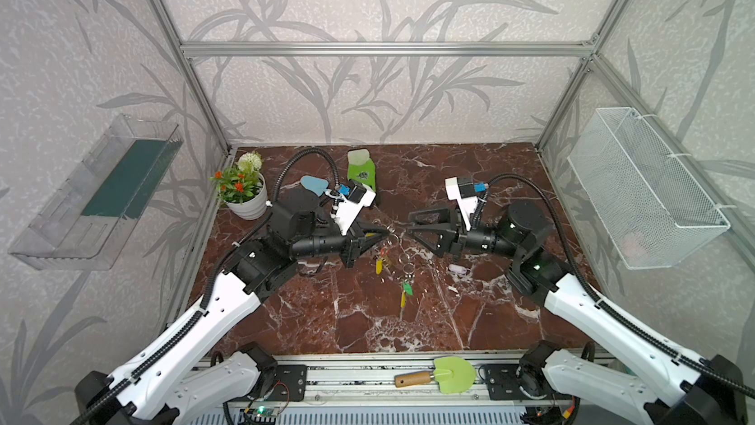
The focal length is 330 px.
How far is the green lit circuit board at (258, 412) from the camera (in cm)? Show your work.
Real span: about 8.5 cm
Edges: (238, 412), (279, 412)
Span in the image = 279 - 238 = 41 px
Depth = focal length * real span / span in the image = 330 * 8.5 / 41 = 68.4 cm
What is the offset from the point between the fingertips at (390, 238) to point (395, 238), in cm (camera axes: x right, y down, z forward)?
1.1, 0.2, 0.9
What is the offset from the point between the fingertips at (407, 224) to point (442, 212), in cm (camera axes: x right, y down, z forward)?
6.6, -2.2, 0.5
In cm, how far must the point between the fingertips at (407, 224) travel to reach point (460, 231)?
9.6
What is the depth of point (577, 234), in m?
1.051
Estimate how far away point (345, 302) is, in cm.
87.3
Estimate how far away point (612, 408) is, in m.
0.522
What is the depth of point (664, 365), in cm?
41.9
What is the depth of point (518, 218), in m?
0.525
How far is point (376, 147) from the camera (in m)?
1.238
